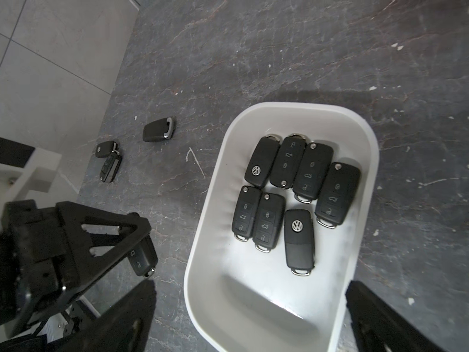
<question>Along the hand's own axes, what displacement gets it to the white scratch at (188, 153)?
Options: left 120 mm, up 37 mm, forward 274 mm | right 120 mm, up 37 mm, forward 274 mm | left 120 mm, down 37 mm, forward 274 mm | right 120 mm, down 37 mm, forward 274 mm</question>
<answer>left 120 mm, down 37 mm, forward 274 mm</answer>
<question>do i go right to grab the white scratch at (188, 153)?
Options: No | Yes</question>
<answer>No</answer>
